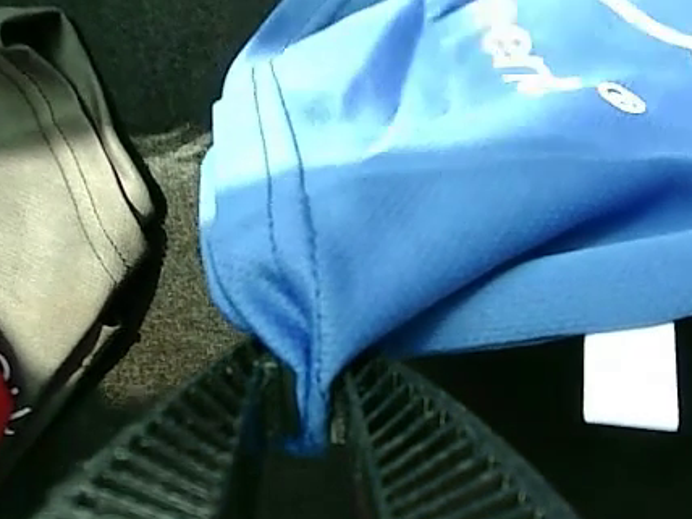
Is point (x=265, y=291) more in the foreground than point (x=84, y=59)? Yes
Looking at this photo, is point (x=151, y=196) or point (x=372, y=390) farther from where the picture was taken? Point (x=151, y=196) is farther.
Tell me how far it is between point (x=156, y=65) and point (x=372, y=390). Just about 18.9 centimetres.
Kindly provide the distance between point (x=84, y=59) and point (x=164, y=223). About 6.3 centimetres.
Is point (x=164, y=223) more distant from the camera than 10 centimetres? Yes
